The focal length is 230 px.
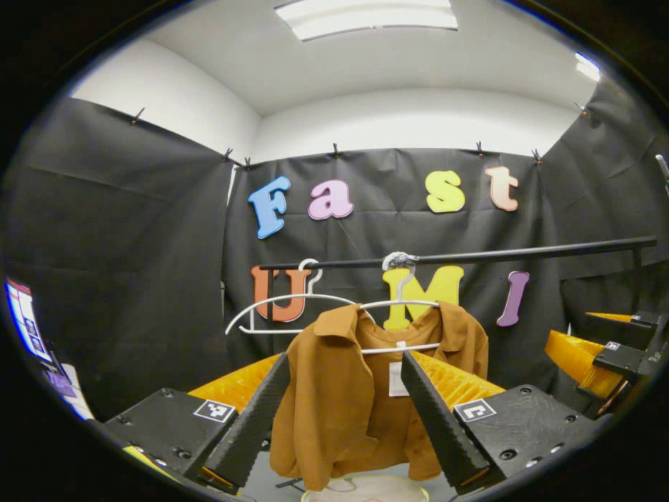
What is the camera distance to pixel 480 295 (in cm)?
70.3

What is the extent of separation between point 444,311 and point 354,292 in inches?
22.72

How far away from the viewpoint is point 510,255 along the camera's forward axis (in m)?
0.238

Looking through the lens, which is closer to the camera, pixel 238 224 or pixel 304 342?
pixel 304 342

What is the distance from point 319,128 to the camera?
1769 millimetres

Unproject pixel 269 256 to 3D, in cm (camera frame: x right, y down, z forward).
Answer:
(-30.3, 3.0, 102.4)

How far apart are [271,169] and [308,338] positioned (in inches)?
44.52

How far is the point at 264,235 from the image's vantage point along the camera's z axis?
3.419 feet

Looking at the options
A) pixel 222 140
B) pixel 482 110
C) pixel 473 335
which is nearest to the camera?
pixel 473 335

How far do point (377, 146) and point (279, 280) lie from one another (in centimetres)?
88.8

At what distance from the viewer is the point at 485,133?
1237 millimetres

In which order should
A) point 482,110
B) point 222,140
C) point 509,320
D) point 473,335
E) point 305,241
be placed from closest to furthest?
1. point 473,335
2. point 509,320
3. point 305,241
4. point 482,110
5. point 222,140

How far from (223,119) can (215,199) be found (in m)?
1.367

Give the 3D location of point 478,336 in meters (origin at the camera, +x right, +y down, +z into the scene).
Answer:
(0.239, 0.164, 0.300)

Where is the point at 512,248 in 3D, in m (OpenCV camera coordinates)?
(0.701, -0.016, 0.691)

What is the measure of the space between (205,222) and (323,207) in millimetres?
597

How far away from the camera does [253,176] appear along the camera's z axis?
1193 mm

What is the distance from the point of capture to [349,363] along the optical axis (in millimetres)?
288

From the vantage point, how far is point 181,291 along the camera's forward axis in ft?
2.645

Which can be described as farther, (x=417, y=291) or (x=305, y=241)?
(x=305, y=241)

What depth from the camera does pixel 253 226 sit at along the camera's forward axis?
3.569 feet

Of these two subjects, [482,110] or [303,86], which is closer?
[482,110]

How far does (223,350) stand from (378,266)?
91.3cm
